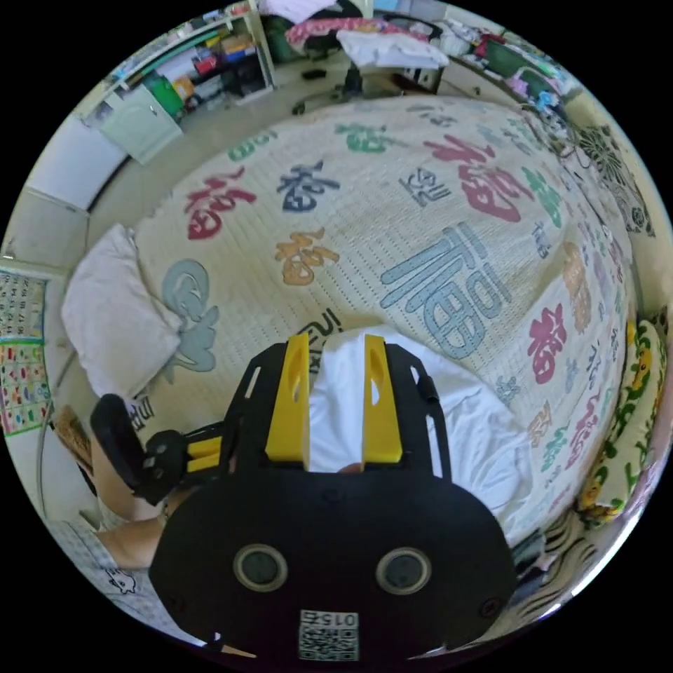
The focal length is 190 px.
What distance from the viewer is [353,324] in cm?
16.2

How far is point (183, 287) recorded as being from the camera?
16.4 centimetres

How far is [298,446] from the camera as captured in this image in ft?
0.199

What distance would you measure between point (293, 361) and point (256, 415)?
0.032m

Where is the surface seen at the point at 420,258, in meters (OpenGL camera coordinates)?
(0.076, 0.075, -0.160)

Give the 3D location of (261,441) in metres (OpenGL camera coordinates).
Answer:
(-0.026, -0.035, -0.062)

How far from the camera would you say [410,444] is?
0.060 m

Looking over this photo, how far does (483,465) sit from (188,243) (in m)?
0.419

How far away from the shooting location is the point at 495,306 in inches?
6.25

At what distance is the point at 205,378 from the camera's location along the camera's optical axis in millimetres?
166

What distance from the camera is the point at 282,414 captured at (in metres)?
0.071

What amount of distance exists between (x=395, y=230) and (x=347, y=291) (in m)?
0.075

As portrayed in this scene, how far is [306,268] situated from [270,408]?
126 millimetres

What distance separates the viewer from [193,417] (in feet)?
0.550

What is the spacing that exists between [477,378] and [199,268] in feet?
0.978

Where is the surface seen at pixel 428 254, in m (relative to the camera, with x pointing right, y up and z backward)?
(0.085, 0.080, -0.159)

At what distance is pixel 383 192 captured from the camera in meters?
0.159

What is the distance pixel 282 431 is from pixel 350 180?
0.717 feet
